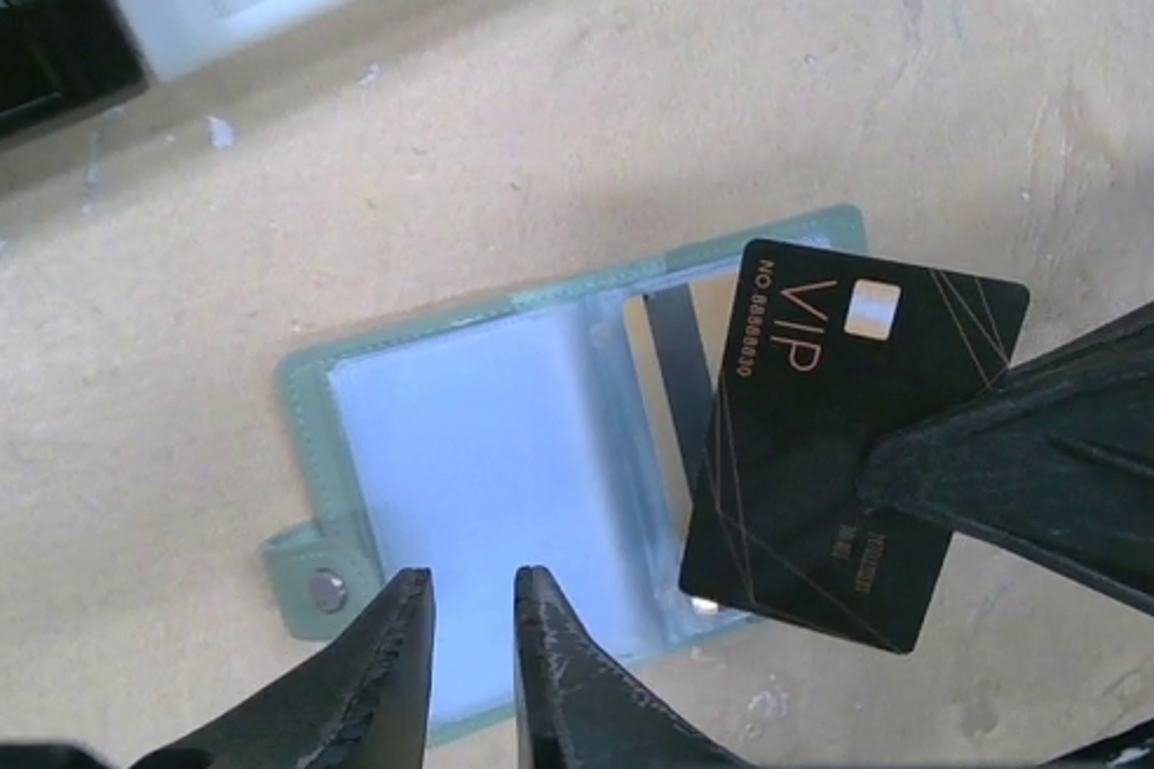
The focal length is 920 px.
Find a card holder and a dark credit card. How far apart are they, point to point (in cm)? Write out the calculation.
Card holder: pixel (477, 439), depth ≈ 22.5 cm
Dark credit card: pixel (847, 345), depth ≈ 18.4 cm
Gap in the image plane ≈ 7.9 cm
Depth gap = 22.5 − 18.4 = 4.1 cm
Distance = √(gap in the image plane² + depth gap²) = √(7.9² + 4.1²) = 8.9 cm
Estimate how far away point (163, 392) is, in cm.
20.8
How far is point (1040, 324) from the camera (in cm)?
27.1
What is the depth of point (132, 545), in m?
0.209
